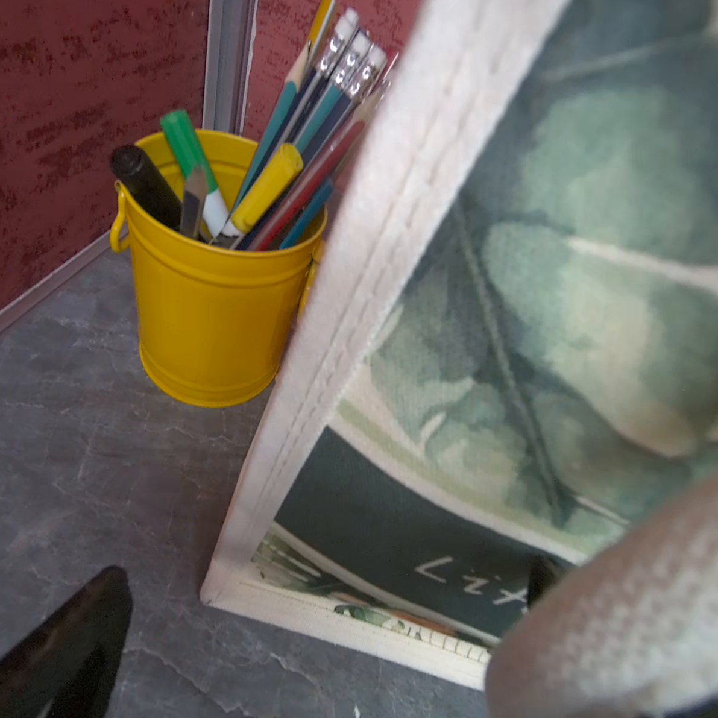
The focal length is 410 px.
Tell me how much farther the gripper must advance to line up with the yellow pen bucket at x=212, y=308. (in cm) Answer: 11.7 cm
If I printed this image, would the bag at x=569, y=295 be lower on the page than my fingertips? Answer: No
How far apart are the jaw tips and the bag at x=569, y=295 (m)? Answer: 0.077 m
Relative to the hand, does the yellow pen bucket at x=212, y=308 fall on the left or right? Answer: Left
